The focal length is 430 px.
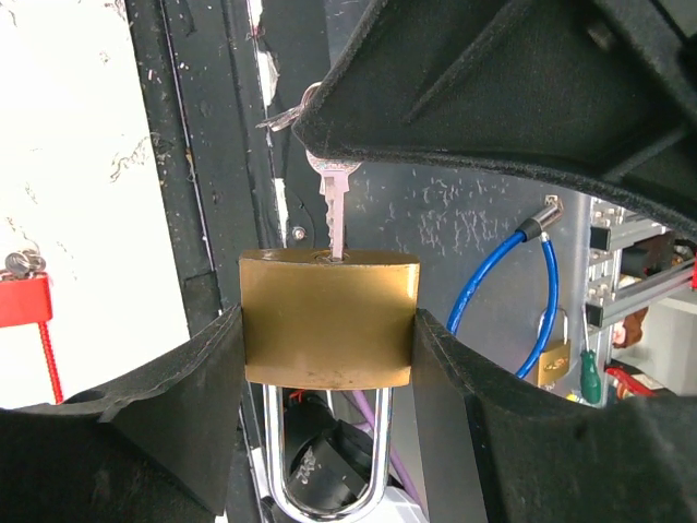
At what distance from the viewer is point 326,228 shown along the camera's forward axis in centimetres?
38.5

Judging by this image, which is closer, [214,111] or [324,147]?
[324,147]

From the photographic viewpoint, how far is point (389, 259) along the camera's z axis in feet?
0.461

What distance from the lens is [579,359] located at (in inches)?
24.92

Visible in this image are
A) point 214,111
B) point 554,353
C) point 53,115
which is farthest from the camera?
point 554,353

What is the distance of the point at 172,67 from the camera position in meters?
0.309

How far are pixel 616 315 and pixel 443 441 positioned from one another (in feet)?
2.139

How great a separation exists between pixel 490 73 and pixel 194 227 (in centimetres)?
29.2

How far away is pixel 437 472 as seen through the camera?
3.85 inches

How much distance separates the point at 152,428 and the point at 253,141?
0.302 meters

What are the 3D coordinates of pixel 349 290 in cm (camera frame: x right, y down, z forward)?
(0.0, 0.9, 13.0)

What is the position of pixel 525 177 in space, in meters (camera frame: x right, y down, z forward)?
(0.041, -0.019, 0.099)

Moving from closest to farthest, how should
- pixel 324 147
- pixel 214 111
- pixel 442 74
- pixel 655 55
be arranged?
pixel 655 55, pixel 442 74, pixel 324 147, pixel 214 111

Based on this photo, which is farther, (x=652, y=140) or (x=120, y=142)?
(x=120, y=142)

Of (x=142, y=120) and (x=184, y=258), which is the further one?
(x=184, y=258)

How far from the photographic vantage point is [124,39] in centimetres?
28.6

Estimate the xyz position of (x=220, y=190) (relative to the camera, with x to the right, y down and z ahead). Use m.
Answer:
(-0.101, -0.056, 0.340)

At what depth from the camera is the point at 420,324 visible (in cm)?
12.6

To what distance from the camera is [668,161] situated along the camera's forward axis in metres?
0.082

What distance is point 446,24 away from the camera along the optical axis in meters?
0.094

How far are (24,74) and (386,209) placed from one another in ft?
0.951

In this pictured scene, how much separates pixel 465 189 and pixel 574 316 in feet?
0.951

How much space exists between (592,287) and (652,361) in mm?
1899
